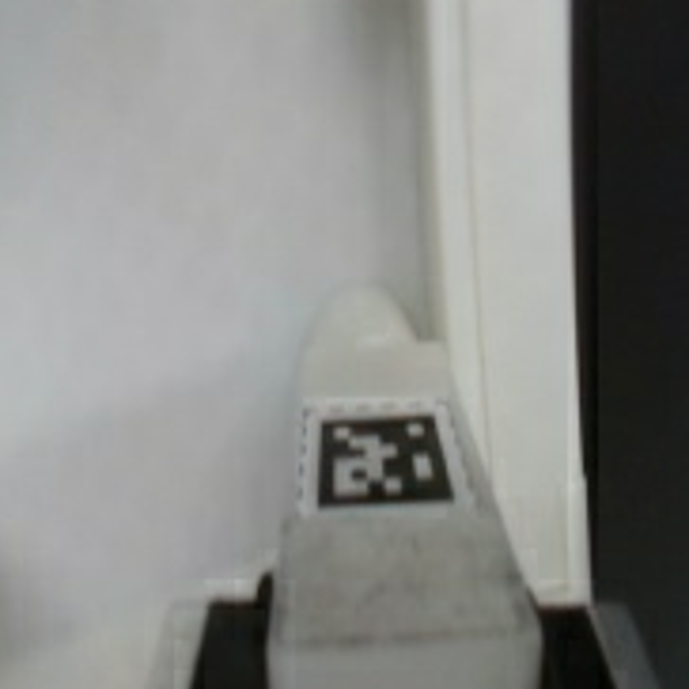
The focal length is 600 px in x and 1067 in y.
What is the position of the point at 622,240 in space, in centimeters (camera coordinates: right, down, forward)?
(7.3, -1.5, 15.5)

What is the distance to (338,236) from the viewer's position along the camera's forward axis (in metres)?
0.15

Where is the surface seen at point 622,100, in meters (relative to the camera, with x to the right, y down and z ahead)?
(0.070, -0.034, 0.148)

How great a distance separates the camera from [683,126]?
15.0 centimetres

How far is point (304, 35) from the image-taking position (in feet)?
0.45

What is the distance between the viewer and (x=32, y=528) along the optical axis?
15.6 cm

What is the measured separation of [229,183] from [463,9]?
0.198ft

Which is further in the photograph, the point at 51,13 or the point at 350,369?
the point at 51,13

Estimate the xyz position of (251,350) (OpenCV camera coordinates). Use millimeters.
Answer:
(-23, 1, 151)

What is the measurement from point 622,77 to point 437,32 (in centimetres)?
6.1

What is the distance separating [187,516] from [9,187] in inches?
2.40

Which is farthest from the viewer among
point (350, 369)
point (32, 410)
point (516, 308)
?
point (32, 410)

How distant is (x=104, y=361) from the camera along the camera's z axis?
0.490 ft

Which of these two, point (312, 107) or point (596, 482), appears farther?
point (596, 482)

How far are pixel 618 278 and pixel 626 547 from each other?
46mm

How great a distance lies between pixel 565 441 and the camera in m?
0.13

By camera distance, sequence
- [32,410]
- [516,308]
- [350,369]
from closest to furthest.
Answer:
[350,369]
[516,308]
[32,410]

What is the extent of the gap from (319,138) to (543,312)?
56 millimetres

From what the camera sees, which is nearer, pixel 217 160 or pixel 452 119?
pixel 452 119

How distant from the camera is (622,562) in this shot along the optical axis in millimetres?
173

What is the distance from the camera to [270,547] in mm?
161

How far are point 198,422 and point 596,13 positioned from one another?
0.11 meters

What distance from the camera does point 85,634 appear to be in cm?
16.1
